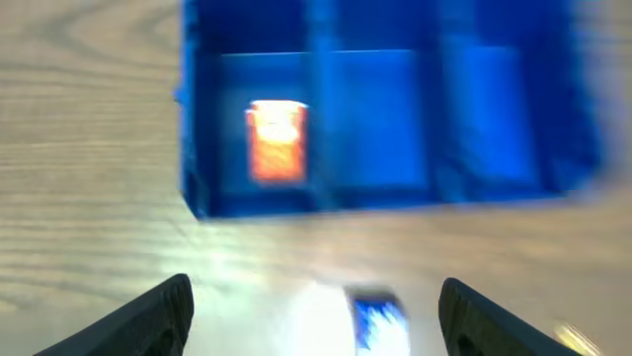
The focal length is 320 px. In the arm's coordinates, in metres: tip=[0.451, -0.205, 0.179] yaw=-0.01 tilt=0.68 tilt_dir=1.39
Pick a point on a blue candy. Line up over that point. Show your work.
Blue candy: at (378, 318)
Where the gripper would land: (293, 263)
Error right in the picture ≈ 0.068 m
Error up in the picture ≈ -0.040 m
Picture right, in the arm's axes = (cos(yaw), sin(yaw)) = (cos(-0.01), sin(-0.01)) = (1.000, -0.010)
Picture up, in the arm's axes = (-sin(yaw), cos(yaw)) = (0.010, 1.000)
Move = error right * picture right + error up * picture up = 0.068 * (1.000, -0.010) + (-0.040) * (0.010, 1.000) = (0.068, -0.041) m
Target = tip + move = (0.451, -0.205) + (0.068, -0.041) = (0.519, -0.246) m
Distance to move = sqrt(0.068^2 + (-0.041)^2) = 0.079 m
Lined up already (within 0.02 m)? 0.079 >= 0.02, so no
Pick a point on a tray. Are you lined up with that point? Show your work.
Tray: at (396, 129)
Where the gripper would land: (293, 263)
Error right in the picture ≈ 0.090 m
Error up in the picture ≈ 0.123 m
Picture right, in the arm's axes = (cos(yaw), sin(yaw)) = (cos(-0.01), sin(-0.01)) = (1.000, -0.010)
Picture up, in the arm's axes = (-sin(yaw), cos(yaw)) = (0.010, 1.000)
Move = error right * picture right + error up * picture up = 0.090 * (1.000, -0.010) + 0.123 * (0.010, 1.000) = (0.091, 0.122) m
Target = tip + move = (0.451, -0.205) + (0.091, 0.122) = (0.542, -0.083) m
Distance to move = sqrt(0.091^2 + 0.122^2) = 0.152 m
Lined up (within 0.02 m)? 0.152 >= 0.02, so no
